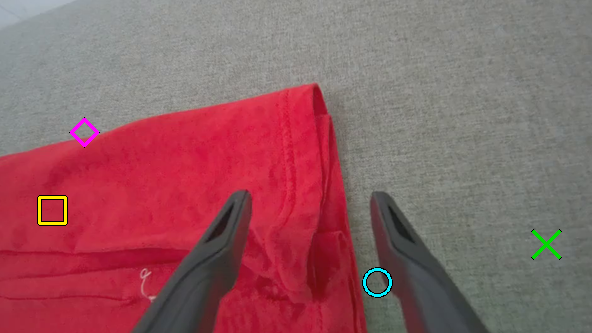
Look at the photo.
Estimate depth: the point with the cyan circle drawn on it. 12.6 cm
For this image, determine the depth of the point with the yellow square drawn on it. 17.4 cm
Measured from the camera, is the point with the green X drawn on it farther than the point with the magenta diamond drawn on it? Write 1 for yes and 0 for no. 0
